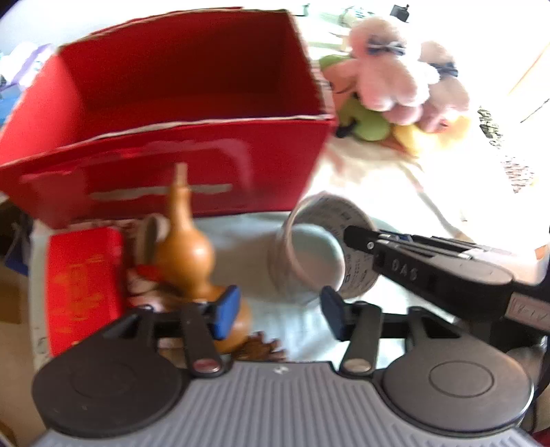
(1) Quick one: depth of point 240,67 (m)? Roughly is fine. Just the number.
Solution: 0.27
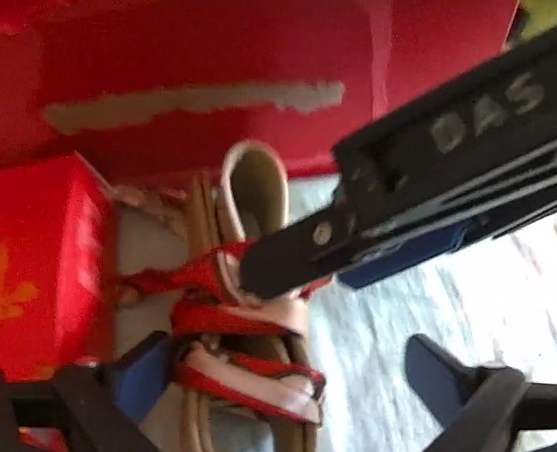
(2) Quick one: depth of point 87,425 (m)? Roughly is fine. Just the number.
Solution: 0.07
